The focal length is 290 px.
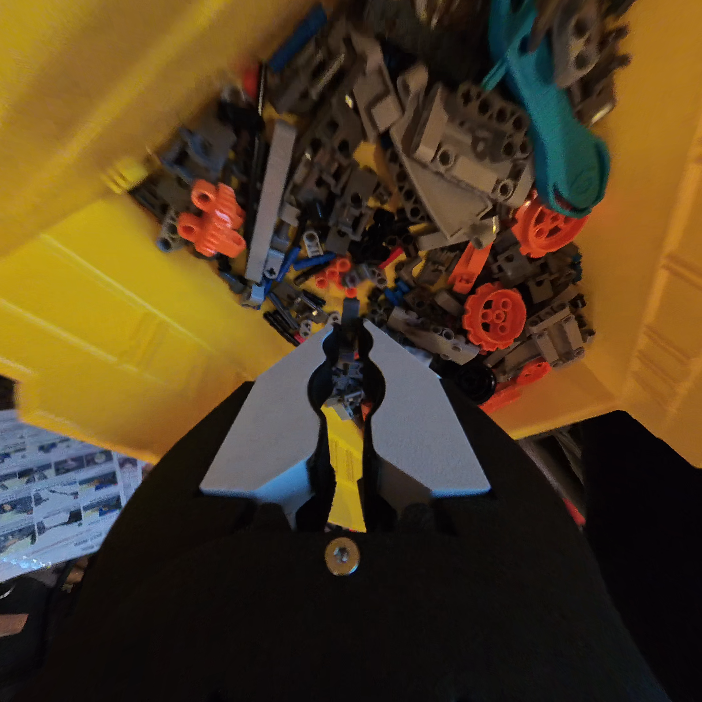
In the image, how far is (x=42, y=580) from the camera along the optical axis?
1.14 metres

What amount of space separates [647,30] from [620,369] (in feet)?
0.58

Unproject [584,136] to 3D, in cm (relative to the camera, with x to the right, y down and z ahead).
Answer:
(8.9, -8.2, 11.2)

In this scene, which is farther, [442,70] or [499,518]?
[442,70]

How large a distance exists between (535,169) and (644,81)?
35mm

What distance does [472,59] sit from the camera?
0.10 m

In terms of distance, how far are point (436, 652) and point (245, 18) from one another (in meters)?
0.12

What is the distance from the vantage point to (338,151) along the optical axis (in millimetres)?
122

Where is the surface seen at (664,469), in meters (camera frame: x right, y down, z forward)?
(0.313, 0.118, 0.294)

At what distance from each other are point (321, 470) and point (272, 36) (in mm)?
130

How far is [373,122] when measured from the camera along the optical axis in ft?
0.37

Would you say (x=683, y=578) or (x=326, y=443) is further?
(x=683, y=578)

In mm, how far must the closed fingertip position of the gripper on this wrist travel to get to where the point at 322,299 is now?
35

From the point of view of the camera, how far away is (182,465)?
0.228ft

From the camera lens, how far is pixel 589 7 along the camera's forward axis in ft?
0.28

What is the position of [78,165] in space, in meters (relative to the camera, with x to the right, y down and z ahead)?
(-0.063, -0.043, 0.068)

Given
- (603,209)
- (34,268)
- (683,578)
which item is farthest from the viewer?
(683,578)

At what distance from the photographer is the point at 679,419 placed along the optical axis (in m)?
0.17

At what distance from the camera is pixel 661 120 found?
0.10 meters

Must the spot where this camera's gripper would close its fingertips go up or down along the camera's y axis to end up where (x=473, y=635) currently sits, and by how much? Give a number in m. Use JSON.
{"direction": "down", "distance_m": 0.055}

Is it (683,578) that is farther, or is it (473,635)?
(683,578)

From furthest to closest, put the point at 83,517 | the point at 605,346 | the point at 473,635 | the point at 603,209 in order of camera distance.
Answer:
1. the point at 83,517
2. the point at 605,346
3. the point at 603,209
4. the point at 473,635

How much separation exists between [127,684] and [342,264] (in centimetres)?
15.6

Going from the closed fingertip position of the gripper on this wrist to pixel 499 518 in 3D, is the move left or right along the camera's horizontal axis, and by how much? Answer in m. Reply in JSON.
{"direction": "right", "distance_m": 0.030}

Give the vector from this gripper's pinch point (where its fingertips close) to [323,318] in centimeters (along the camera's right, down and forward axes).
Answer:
(-1.7, -0.6, 3.2)

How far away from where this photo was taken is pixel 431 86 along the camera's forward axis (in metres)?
0.11

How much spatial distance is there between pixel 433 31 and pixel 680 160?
9.3cm
